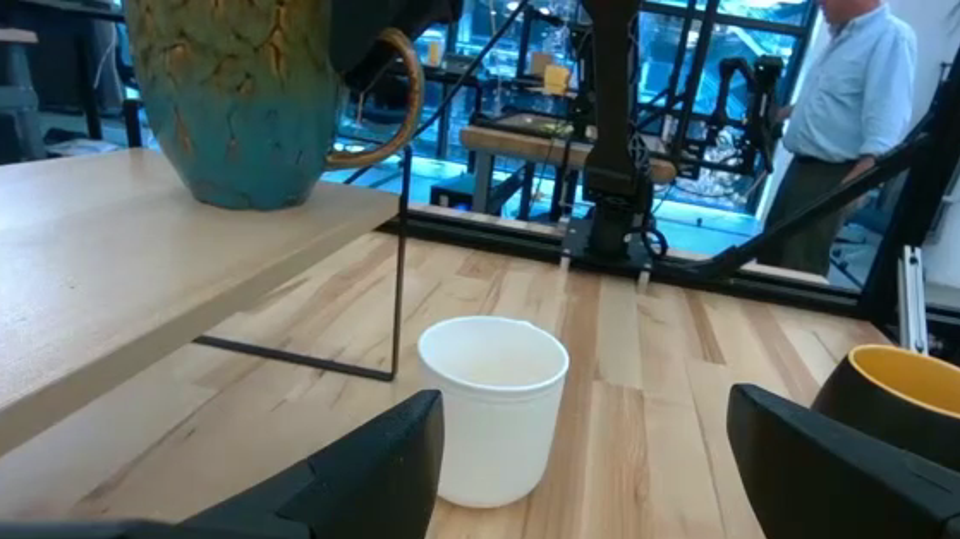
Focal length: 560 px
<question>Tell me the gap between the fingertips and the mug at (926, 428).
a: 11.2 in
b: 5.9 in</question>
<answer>a</answer>
